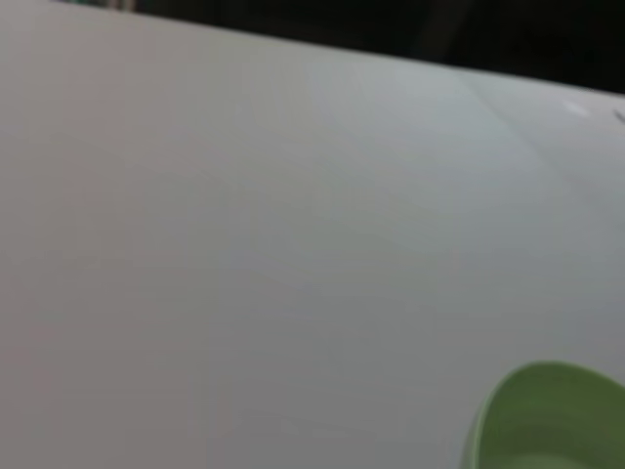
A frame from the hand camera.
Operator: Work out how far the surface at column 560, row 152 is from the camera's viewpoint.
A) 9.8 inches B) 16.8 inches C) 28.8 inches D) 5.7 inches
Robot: C)
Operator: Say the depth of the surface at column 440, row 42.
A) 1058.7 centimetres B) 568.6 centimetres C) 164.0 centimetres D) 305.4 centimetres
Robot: C)
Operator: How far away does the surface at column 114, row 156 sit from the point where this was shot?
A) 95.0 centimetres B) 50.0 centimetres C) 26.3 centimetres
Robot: B)
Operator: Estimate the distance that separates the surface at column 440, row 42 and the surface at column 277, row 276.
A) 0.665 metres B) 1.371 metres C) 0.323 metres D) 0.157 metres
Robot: B)
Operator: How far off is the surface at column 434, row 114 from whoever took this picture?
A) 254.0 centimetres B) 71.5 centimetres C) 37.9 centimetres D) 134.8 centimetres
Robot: B)
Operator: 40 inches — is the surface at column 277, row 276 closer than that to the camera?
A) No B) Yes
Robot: B)
